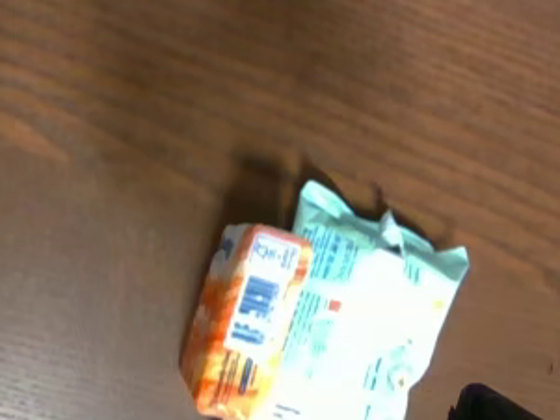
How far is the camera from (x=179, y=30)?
0.920 feet

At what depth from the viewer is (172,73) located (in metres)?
0.279

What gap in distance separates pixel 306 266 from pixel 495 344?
0.133m

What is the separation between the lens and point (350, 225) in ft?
0.912

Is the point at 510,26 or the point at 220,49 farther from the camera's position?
the point at 510,26

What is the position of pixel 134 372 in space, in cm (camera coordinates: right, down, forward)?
(-6.6, 7.4, 26.9)

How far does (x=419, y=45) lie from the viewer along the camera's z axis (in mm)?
313

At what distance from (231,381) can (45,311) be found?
0.307 ft

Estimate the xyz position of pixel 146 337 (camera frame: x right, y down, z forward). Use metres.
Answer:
(-0.062, 0.058, 0.271)

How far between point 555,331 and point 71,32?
280 mm

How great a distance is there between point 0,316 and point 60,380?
39 mm

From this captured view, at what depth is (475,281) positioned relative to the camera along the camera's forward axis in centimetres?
31.5

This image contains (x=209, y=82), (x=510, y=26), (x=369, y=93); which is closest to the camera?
(x=209, y=82)

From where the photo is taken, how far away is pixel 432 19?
1.034 ft

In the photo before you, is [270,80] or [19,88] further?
[270,80]

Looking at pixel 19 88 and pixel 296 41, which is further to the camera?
pixel 296 41

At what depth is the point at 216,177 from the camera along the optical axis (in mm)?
282

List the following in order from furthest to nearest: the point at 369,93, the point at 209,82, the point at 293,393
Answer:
the point at 369,93
the point at 209,82
the point at 293,393

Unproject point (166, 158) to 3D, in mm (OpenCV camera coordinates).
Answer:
(-53, -24, 276)

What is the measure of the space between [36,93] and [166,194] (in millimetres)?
75

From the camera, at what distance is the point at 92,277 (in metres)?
0.265

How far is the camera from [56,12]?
266 millimetres

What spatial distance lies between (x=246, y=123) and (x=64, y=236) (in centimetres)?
10.0
